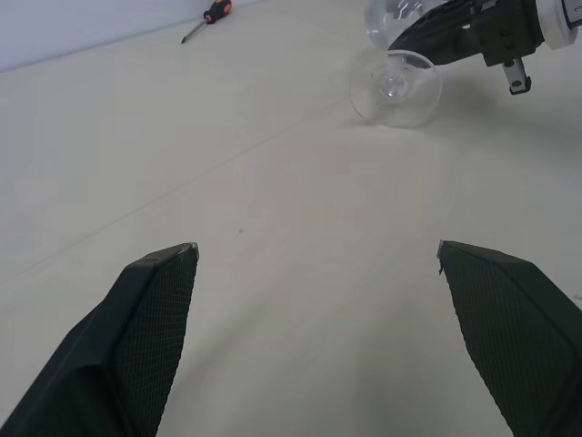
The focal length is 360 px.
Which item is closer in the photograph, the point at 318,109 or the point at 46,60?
the point at 318,109

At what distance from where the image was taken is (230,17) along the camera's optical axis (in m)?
0.588

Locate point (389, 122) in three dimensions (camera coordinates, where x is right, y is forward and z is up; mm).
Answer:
(85, 310, 85)

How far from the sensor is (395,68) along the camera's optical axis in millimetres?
318

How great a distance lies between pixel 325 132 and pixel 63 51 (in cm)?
43.1

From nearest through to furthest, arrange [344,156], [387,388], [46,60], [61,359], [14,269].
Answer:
[61,359] < [387,388] < [14,269] < [344,156] < [46,60]

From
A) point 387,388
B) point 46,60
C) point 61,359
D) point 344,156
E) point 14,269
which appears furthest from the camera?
point 46,60

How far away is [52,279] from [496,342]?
0.227 m

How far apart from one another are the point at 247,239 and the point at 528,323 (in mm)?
174

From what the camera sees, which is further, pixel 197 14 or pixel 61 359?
pixel 197 14

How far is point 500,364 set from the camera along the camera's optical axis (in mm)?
74

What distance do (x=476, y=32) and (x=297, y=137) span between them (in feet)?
0.496

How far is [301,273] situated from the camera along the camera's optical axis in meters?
0.201

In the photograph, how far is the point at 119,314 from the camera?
0.063 metres

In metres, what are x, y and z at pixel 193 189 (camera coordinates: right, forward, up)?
(-0.072, 0.264, 0.023)

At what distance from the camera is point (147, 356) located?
0.221 feet

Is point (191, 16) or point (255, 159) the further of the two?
point (191, 16)

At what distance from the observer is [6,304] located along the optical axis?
0.197m

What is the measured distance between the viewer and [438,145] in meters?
0.286

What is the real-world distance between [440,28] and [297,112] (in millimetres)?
137

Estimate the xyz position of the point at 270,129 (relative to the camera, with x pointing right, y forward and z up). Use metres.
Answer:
(-0.019, 0.323, 0.082)

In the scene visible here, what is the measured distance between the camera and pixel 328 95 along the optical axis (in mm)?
364

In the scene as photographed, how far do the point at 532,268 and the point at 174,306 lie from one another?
78 millimetres
